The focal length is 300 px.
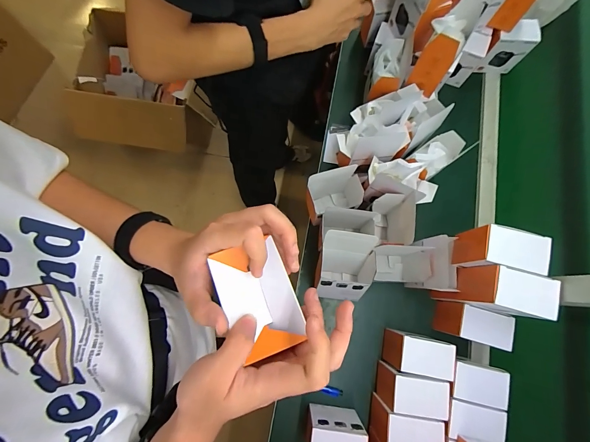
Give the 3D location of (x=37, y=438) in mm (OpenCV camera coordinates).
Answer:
(-175, 148, 201)

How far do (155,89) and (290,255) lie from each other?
147.3 centimetres

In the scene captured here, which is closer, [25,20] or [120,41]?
[120,41]

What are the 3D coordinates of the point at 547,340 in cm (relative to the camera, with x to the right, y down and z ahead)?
(74.5, 35.2, 87.2)

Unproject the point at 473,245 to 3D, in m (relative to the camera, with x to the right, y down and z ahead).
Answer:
(0.313, 0.043, 0.516)

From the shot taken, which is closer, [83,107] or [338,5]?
[338,5]

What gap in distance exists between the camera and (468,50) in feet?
2.235

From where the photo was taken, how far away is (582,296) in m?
0.429

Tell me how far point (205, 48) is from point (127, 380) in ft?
1.331

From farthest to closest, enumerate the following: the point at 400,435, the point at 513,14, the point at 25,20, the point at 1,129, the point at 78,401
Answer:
the point at 25,20
the point at 513,14
the point at 400,435
the point at 1,129
the point at 78,401

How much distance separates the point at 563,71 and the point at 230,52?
1.081 meters

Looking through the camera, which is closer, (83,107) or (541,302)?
(541,302)

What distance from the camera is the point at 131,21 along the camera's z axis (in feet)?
1.146

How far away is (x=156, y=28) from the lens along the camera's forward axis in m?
0.359

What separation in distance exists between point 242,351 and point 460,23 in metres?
0.668

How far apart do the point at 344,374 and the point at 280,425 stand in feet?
0.572

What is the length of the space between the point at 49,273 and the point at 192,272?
118 mm

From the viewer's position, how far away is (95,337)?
0.279m

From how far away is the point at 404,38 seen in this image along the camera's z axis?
2.148ft

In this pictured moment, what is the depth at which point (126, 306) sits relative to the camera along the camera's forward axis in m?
0.321

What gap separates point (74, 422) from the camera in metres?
0.225

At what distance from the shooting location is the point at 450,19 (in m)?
0.563

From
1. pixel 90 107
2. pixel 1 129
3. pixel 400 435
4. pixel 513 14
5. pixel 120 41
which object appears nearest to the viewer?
pixel 1 129
